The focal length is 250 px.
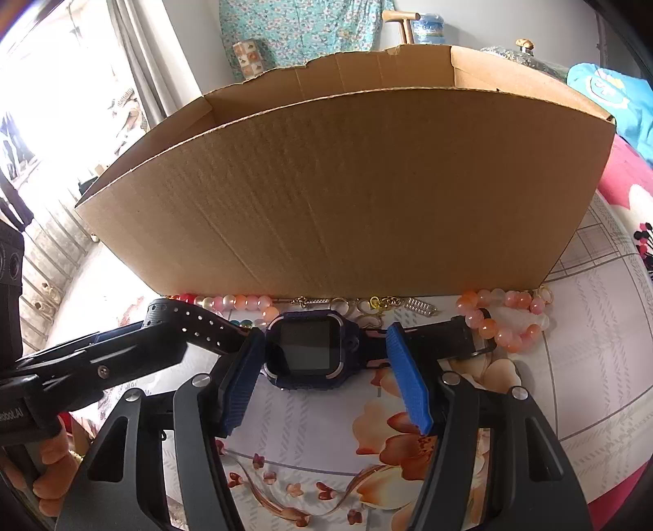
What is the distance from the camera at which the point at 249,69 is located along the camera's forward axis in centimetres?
138.1

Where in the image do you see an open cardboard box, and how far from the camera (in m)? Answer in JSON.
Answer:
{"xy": [347, 196], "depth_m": 0.083}

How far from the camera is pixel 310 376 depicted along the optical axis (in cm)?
11.2

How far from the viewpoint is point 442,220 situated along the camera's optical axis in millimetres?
85

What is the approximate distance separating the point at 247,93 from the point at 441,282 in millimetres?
282

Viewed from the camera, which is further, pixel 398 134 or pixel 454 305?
pixel 454 305

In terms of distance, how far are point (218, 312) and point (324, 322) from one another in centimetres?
8.3

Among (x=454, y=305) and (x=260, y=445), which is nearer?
(x=260, y=445)

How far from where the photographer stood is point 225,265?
0.13 m

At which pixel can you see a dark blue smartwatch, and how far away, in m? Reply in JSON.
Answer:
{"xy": [310, 347], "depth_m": 0.121}

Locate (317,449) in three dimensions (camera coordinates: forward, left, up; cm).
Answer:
(10.1, 0.3, -8.9)

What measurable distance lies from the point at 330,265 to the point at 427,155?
7.0 centimetres

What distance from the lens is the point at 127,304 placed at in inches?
7.80

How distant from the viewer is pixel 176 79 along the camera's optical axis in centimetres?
111.0

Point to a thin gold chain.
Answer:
(367, 304)

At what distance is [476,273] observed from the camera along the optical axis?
0.360 ft

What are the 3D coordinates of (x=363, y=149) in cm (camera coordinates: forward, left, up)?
(6.6, -1.1, 3.5)

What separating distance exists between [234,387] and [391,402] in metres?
0.08

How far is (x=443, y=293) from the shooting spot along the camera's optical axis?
12.9 cm

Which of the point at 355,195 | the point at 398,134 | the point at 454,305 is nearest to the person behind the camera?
the point at 398,134

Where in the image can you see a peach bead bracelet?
(506, 315)
